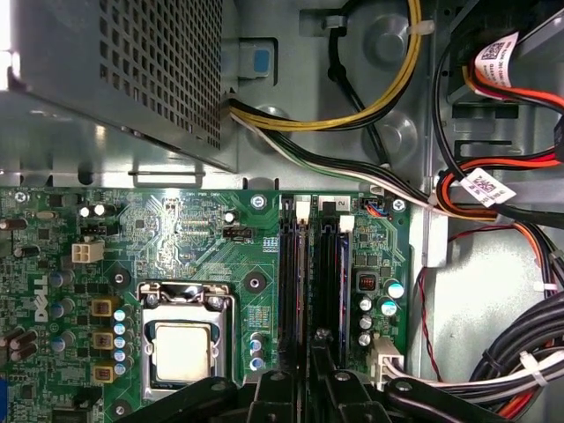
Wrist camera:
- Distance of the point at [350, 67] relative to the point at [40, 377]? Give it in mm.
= 246
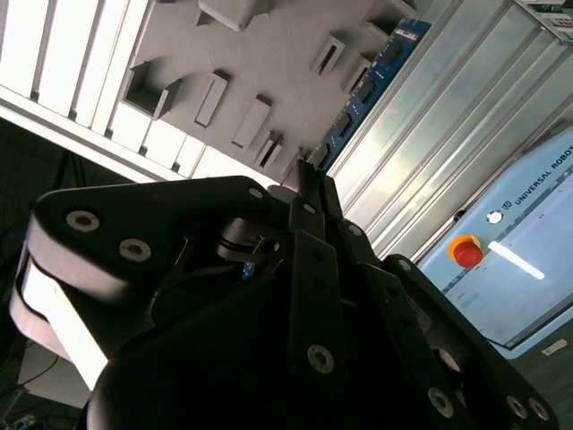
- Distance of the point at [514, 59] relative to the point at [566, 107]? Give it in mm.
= 81
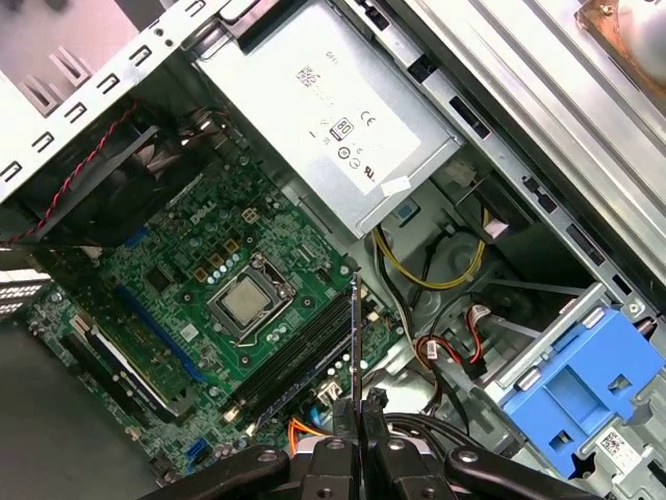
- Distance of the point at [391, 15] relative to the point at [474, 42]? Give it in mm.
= 209
